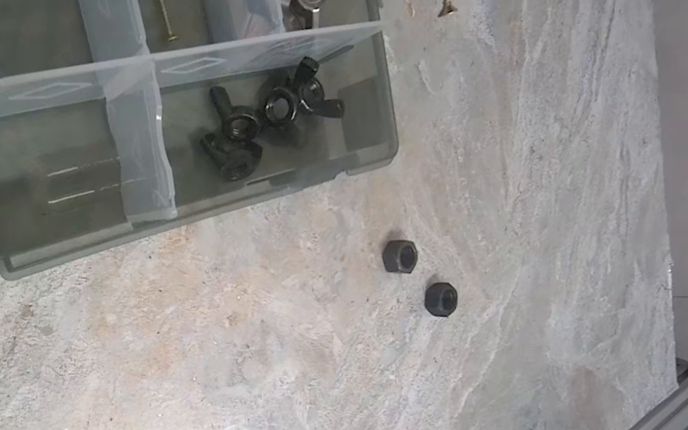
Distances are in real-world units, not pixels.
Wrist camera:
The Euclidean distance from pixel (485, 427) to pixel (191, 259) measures 30.2 cm.
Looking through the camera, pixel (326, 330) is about 35.5 cm away.
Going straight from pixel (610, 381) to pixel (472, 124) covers 30.4 cm.
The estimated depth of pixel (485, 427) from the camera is 46.8 cm.
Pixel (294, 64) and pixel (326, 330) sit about 15.6 cm from each other.
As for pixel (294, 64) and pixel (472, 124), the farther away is pixel (472, 124).
